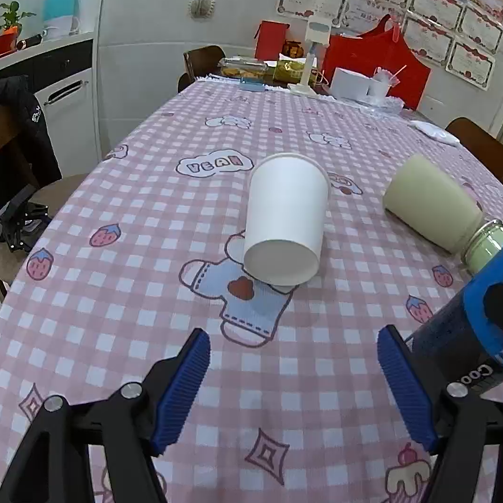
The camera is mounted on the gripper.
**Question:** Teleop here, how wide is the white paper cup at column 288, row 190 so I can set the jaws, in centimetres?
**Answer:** about 5.5 cm

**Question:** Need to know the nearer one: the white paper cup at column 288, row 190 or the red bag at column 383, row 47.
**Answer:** the white paper cup

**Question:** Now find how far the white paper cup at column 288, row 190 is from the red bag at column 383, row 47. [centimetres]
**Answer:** about 102.4 cm

